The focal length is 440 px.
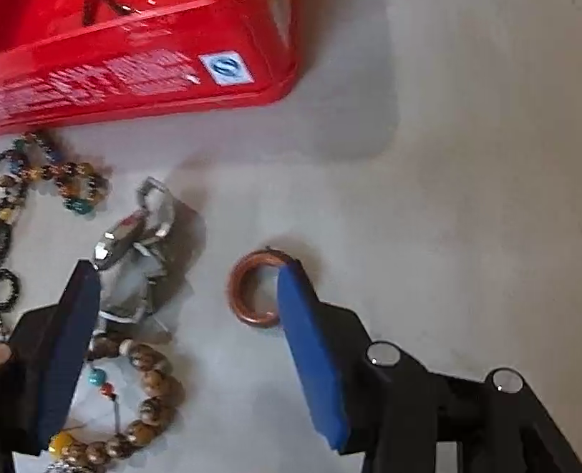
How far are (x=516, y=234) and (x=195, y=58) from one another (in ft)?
0.465

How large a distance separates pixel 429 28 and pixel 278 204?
0.107m

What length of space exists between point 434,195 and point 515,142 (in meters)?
0.043

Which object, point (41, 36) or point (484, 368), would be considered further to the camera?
point (41, 36)

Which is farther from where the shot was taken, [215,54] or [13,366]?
[215,54]

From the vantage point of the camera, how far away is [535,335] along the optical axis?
14.4cm

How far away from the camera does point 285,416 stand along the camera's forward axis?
0.513 ft

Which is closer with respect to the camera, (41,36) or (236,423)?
(236,423)

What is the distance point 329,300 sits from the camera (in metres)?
0.164

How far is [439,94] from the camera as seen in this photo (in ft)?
0.566

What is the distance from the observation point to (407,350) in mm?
153

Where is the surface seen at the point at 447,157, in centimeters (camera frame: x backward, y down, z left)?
(-16.6, -2.9, -6.3)

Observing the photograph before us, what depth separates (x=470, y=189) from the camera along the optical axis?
162mm

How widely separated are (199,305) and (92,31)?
4.55 inches

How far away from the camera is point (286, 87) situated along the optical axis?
0.595ft

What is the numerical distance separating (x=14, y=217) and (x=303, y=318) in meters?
0.192

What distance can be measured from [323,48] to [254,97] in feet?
0.137

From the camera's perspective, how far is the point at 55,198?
20.5 centimetres

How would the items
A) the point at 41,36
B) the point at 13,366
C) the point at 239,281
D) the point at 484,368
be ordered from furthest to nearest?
1. the point at 41,36
2. the point at 239,281
3. the point at 484,368
4. the point at 13,366

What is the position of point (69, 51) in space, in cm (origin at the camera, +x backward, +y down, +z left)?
(-14.7, -7.3, 8.6)

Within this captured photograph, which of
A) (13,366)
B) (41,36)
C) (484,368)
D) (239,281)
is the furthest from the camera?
(41,36)

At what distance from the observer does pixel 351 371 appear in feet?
0.256

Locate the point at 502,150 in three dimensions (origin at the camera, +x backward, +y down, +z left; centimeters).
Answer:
(-16.2, -3.0, -8.8)
